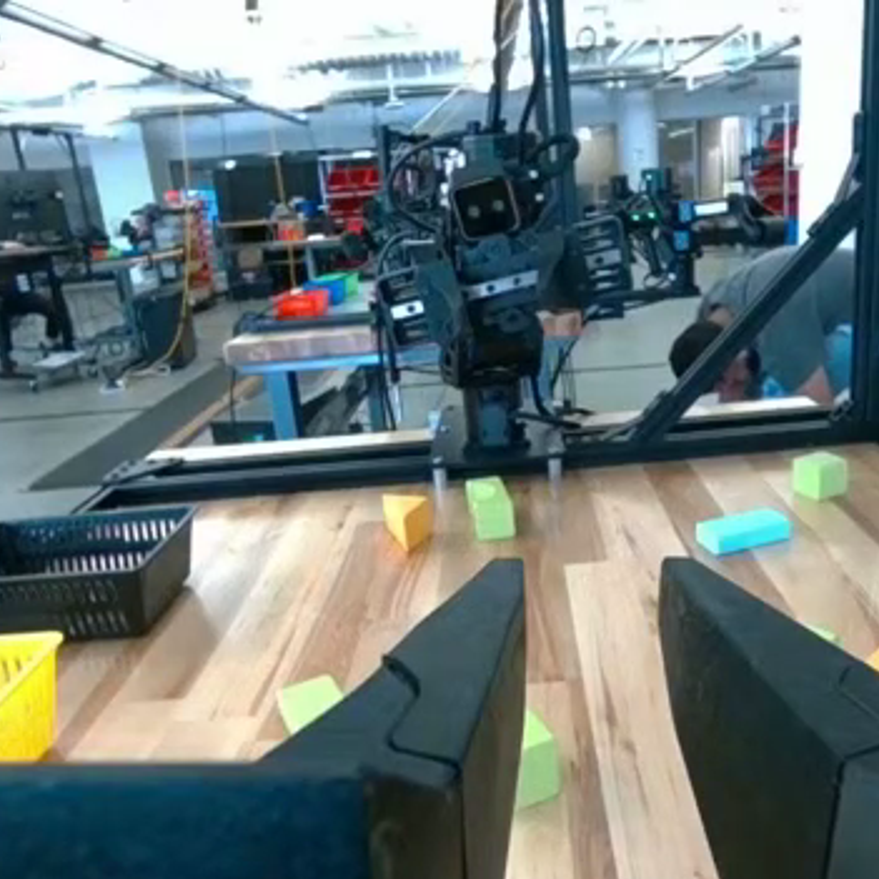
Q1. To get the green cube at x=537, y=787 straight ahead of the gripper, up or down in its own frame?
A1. down

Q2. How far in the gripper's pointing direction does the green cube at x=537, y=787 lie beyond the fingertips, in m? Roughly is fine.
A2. 0.19

